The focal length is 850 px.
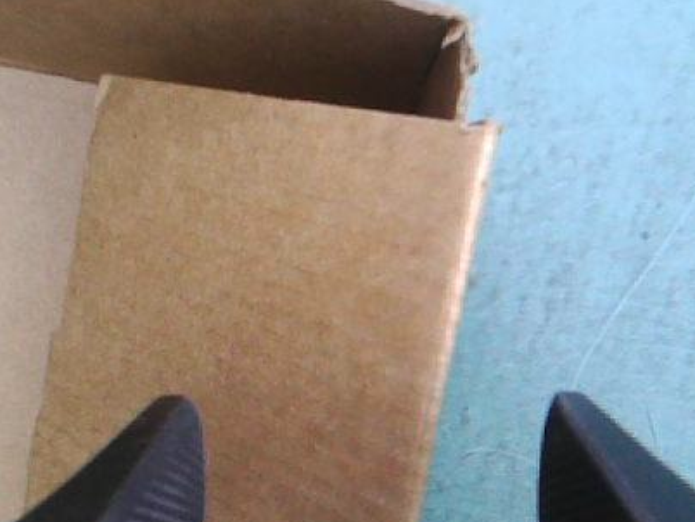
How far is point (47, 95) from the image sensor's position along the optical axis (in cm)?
24.4

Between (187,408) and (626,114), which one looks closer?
(187,408)

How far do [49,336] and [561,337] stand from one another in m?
0.15

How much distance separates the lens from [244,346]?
158 millimetres

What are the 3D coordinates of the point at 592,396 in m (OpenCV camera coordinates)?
(0.072, 0.040, 0.252)

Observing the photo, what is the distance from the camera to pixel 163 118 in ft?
0.56

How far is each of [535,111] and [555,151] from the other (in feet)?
0.04

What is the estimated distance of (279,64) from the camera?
0.624ft

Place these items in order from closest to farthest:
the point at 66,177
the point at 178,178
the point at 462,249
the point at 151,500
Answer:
the point at 151,500
the point at 462,249
the point at 178,178
the point at 66,177

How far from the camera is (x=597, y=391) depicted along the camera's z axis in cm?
25.2

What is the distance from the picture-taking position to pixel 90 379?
18.2 centimetres

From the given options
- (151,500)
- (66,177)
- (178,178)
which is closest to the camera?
(151,500)

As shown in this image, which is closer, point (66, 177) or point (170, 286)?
point (170, 286)

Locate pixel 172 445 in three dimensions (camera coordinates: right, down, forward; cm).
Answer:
(-2.1, 2.2, 10.4)

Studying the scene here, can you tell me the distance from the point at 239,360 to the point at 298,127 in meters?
0.04

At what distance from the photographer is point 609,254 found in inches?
9.82

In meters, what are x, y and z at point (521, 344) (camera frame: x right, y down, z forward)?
(0.051, 0.025, 0.251)

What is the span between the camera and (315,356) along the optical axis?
0.491 feet

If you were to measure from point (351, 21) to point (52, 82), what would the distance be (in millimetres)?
122

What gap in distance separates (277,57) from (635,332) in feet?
0.45

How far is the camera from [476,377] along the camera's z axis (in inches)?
9.89

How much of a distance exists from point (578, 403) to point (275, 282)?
0.201ft

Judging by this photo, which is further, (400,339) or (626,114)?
(626,114)
